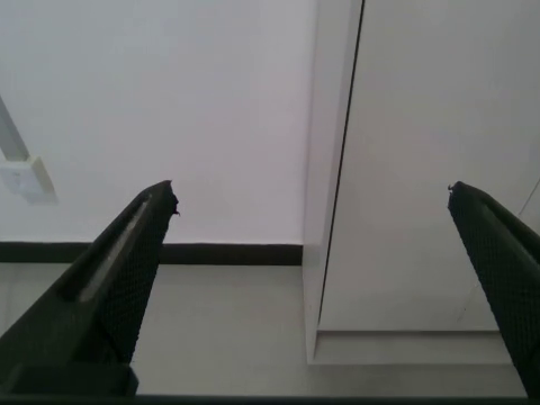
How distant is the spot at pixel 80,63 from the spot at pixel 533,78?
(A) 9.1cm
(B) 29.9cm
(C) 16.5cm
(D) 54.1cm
D
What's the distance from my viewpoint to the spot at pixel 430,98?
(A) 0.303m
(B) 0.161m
A
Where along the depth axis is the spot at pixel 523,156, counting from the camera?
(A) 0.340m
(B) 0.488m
A
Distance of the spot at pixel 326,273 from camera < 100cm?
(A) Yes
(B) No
A
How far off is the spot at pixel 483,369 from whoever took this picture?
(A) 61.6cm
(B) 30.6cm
A
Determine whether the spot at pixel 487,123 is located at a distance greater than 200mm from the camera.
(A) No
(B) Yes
B
